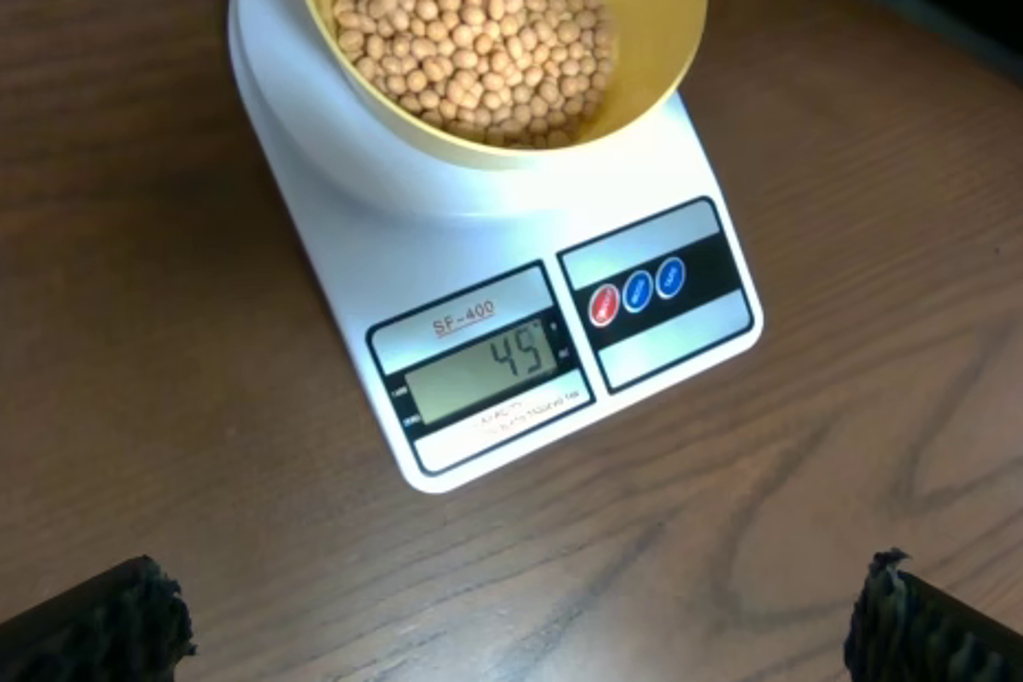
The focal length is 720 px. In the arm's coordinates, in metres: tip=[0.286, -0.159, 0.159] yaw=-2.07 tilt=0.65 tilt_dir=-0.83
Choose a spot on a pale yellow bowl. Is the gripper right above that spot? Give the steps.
Pale yellow bowl: pixel (652, 47)
Going straight down, the gripper lands at: (408, 521)
Error right in the image ~ 0.068 m
Error up in the image ~ 0.152 m
Image right, in the arm's axes = (cos(yaw), sin(yaw)) = (cos(-2.07), sin(-2.07)) = (-0.479, -0.878)
Image up, in the arm's axes = (-sin(yaw), cos(yaw)) = (0.878, -0.479)
Move = error right * image right + error up * image up = 0.068 * (-0.479, -0.878) + 0.152 * (0.878, -0.479) = (0.101, -0.133) m
Goal = tip + move = (0.286, -0.159) + (0.101, -0.133) = (0.387, -0.292) m
Distance to move = sqrt(0.101**2 + (-0.133)**2) = 0.167 m
Lined up (within 0.02 m)? 0.167 >= 0.02, so no
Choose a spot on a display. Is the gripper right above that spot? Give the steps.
Display: pixel (496, 366)
Going straight down, the gripper lands at: (408, 521)
Error right in the image ~ 0.028 m
Error up in the image ~ 0.054 m
Image right, in the arm's axes = (cos(yaw), sin(yaw)) = (cos(-2.07), sin(-2.07)) = (-0.479, -0.878)
Image up, in the arm's axes = (-sin(yaw), cos(yaw)) = (0.878, -0.479)
Move = error right * image right + error up * image up = 0.028 * (-0.479, -0.878) + 0.054 * (0.878, -0.479) = (0.034, -0.050) m
Goal = tip + move = (0.286, -0.159) + (0.034, -0.050) = (0.320, -0.209) m
Distance to move = sqrt(0.034**2 + (-0.050)**2) = 0.060 m
Lined up (within 0.02 m)? 0.060 >= 0.02, so no
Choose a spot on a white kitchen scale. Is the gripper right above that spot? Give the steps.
White kitchen scale: pixel (540, 289)
Going straight down, the gripper lands at: (408, 521)
Error right in the image ~ 0.042 m
Error up in the image ~ 0.081 m
Image right, in the arm's axes = (cos(yaw), sin(yaw)) = (cos(-2.07), sin(-2.07)) = (-0.479, -0.878)
Image up, in the arm's axes = (-sin(yaw), cos(yaw)) = (0.878, -0.479)
Move = error right * image right + error up * image up = 0.042 * (-0.479, -0.878) + 0.081 * (0.878, -0.479) = (0.051, -0.076) m
Goal = tip + move = (0.286, -0.159) + (0.051, -0.076) = (0.337, -0.235) m
Distance to move = sqrt(0.051**2 + (-0.076)**2) = 0.092 m
Lined up (within 0.02 m)? 0.092 >= 0.02, so no
